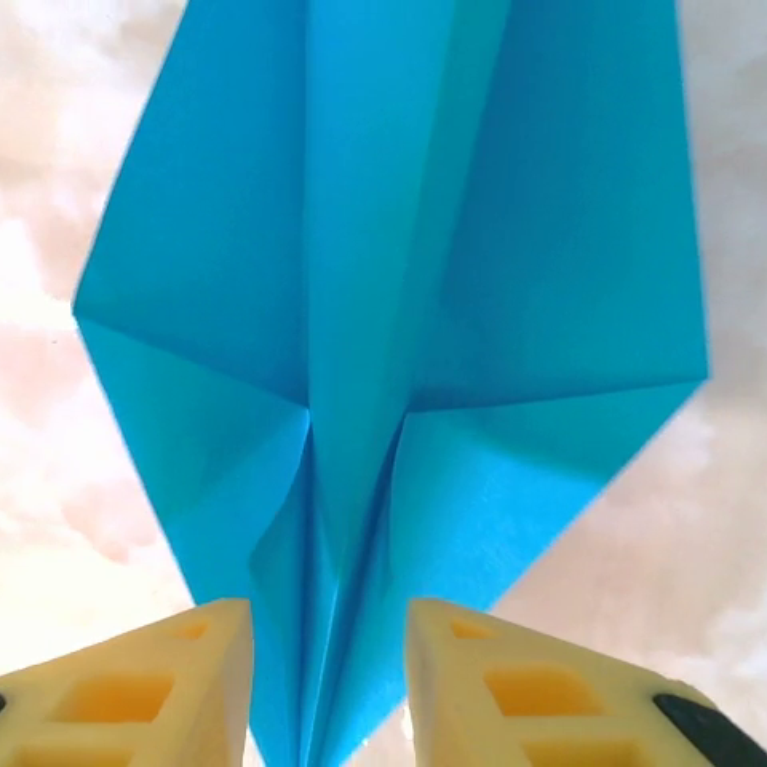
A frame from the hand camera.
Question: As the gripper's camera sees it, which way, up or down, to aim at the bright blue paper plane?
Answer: Up.

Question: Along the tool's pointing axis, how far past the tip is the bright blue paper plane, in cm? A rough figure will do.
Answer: 2cm.

